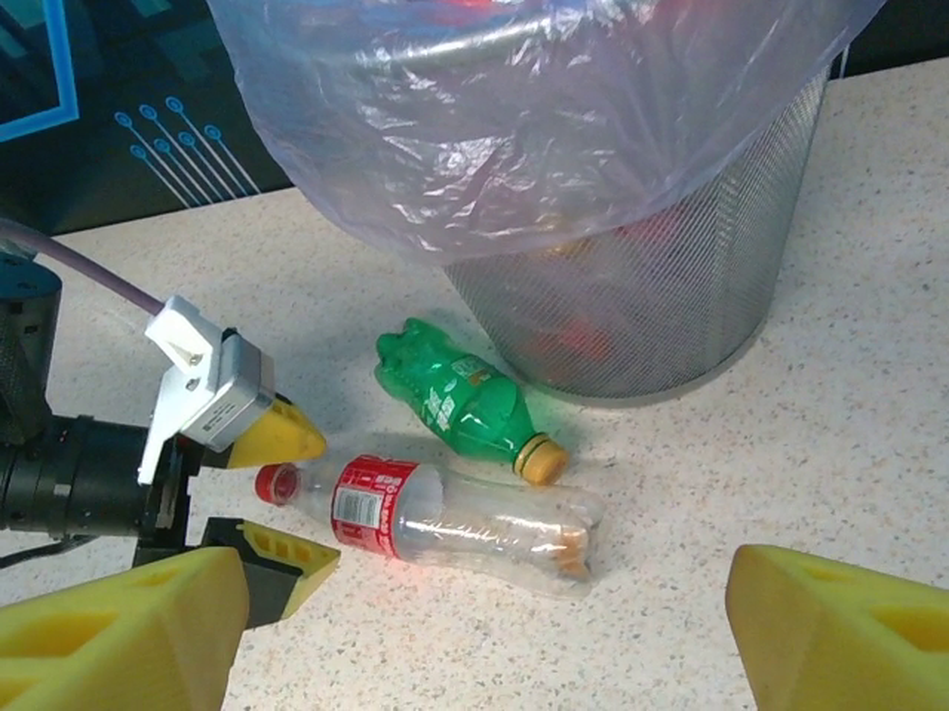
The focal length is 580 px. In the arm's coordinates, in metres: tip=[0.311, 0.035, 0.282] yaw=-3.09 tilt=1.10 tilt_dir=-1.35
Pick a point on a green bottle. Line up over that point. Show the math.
Green bottle: at (466, 400)
Where the gripper would land: (643, 706)
Gap right in the picture: about -0.078 m
Gap up in the picture: about 0.166 m
Picture right, in the arm's axes = (cos(yaw), sin(yaw)) = (cos(-3.09), sin(-3.09)) = (-0.999, -0.052)
Picture up, in the arm's axes = (-sin(yaw), cos(yaw)) = (0.052, -0.999)
Move = gap right * picture right + gap up * picture up = -0.078 * (-0.999, -0.052) + 0.166 * (0.052, -0.999) = (0.087, -0.162) m
Goal = tip + move = (0.311, 0.035) + (0.087, -0.162) = (0.398, -0.127) m
Length of the move = sqrt(0.087^2 + (-0.162)^2) = 0.184 m
Lined up before the move (within 0.02 m)? 0.184 >= 0.02, so no
